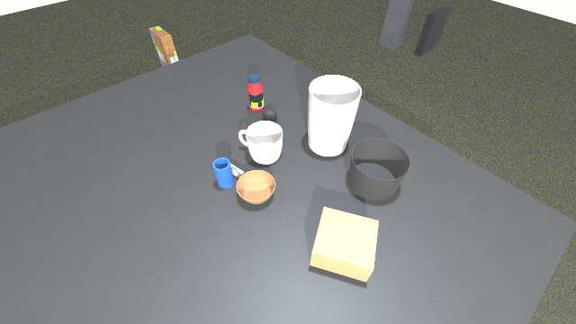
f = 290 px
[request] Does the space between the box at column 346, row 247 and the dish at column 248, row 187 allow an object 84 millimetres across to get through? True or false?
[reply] True.
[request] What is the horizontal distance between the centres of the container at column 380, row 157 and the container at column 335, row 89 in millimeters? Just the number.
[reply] 163
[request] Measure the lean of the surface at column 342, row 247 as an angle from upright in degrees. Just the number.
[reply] 90
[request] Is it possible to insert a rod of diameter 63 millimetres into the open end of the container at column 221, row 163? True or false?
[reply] False.
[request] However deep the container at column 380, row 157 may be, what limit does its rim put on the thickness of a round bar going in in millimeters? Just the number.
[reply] 126
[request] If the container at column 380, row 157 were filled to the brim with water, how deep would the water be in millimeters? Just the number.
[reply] 82
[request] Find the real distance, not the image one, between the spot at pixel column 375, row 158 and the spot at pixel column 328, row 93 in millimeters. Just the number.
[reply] 204
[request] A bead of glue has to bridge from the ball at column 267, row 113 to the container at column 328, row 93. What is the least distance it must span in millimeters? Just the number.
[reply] 108
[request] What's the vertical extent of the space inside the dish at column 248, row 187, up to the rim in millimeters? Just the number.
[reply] 27
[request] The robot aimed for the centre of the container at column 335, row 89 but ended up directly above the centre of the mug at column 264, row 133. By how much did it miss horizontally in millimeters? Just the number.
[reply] 171
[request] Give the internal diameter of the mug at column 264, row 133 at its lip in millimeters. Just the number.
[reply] 88
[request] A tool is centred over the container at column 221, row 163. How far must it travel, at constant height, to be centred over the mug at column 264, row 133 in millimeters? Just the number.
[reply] 131
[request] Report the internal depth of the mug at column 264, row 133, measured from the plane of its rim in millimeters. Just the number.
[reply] 69
